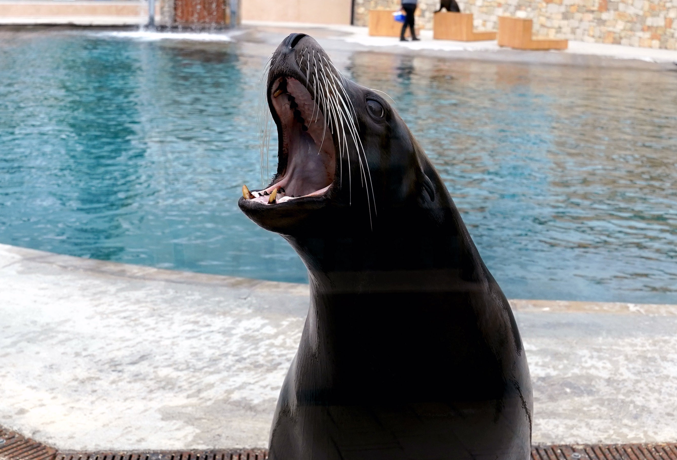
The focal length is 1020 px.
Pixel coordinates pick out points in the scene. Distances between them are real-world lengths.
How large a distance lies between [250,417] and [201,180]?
199 inches

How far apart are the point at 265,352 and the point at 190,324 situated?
1.45ft

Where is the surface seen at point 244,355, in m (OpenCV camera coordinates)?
(-0.33, 0.44, 3.59)

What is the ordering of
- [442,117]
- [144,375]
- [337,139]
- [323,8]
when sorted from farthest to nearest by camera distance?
1. [323,8]
2. [442,117]
3. [144,375]
4. [337,139]

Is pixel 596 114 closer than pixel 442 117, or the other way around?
pixel 442 117

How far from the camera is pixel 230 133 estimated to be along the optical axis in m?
9.35

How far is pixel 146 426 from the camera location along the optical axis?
297cm

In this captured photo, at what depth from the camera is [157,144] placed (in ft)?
31.3

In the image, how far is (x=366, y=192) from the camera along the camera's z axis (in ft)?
5.42

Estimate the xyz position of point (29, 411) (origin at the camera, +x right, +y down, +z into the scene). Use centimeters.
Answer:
(-92, 54, 305)

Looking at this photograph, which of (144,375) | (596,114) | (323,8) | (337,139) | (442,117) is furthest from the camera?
(323,8)

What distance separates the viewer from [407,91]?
33.2 feet

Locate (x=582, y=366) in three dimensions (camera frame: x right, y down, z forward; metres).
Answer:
(0.86, 0.48, 3.57)

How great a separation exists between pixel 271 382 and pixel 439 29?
20826mm

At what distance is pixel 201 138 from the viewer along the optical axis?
31.4 feet

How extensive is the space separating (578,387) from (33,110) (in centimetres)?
933

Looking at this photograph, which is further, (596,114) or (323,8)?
(323,8)

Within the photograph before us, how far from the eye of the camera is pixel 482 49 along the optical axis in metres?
21.0

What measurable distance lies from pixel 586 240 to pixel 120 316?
3.72 meters

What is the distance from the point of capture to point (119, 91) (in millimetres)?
13513

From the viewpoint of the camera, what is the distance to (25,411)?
306cm

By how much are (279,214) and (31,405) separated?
1859 millimetres
